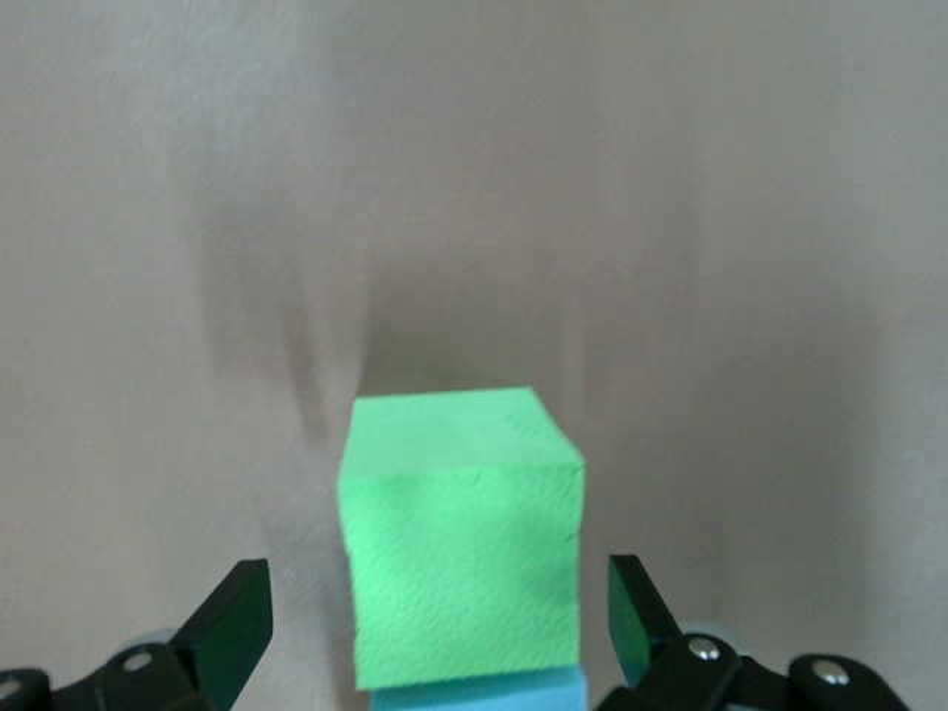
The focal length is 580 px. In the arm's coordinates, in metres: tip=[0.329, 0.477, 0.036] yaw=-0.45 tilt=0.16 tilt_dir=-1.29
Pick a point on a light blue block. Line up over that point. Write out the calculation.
Light blue block: at (551, 689)
Going straight down, the gripper lands at: (439, 566)
Error right in the image: about 0.024 m
Error up in the image: about -0.010 m
Image right, in the arm's axes = (cos(yaw), sin(yaw)) = (cos(-0.45), sin(-0.45)) = (0.900, -0.435)
Image up, in the arm's axes = (-sin(yaw), cos(yaw)) = (0.435, 0.900)
Move = error right * image right + error up * image up = 0.024 * (0.900, -0.435) + (-0.010) * (0.435, 0.900) = (0.017, -0.019) m
Target = tip + move = (0.329, 0.477) + (0.017, -0.019) = (0.346, 0.458) m
Length of the move = sqrt(0.017^2 + (-0.019)^2) = 0.025 m
Lined up before the move (within 0.02 m)? 0.025 >= 0.02, so no
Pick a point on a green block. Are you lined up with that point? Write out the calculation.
Green block: at (462, 482)
Going straight down, the gripper lands at: (439, 566)
Error right in the image: about 0.005 m
Error up in the image: about 0.041 m
Image right, in the arm's axes = (cos(yaw), sin(yaw)) = (cos(-0.45), sin(-0.45)) = (0.900, -0.435)
Image up, in the arm's axes = (-sin(yaw), cos(yaw)) = (0.435, 0.900)
Move = error right * image right + error up * image up = 0.005 * (0.900, -0.435) + 0.041 * (0.435, 0.900) = (0.022, 0.035) m
Target = tip + move = (0.329, 0.477) + (0.022, 0.035) = (0.351, 0.512) m
Length of the move = sqrt(0.022^2 + 0.035^2) = 0.041 m
Lined up (within 0.02 m)? 0.041 >= 0.02, so no
